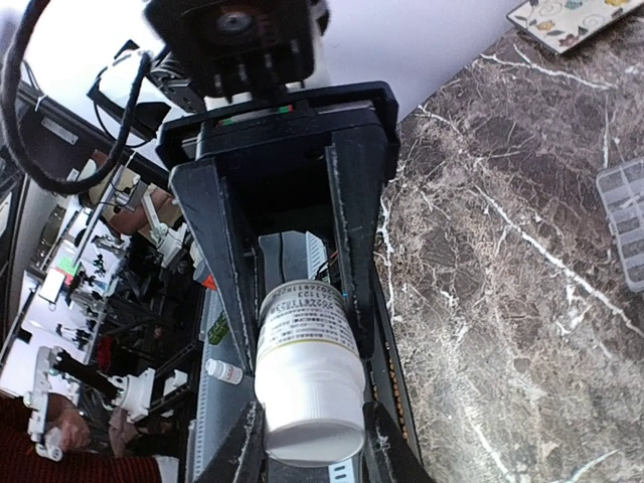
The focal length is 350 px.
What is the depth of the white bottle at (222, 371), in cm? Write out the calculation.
Physical span: about 7.2 cm
Endpoints: (205, 365), (243, 378)
Span in the image = sqrt((243 - 205)^2 + (378 - 365)^2) = 40 px
Distance = focal length * physical span / span in the image = 350 * 7.2 / 40 = 63.0 cm
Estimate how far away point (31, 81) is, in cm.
50.8
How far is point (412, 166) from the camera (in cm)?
53.3
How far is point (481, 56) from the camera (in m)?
0.521
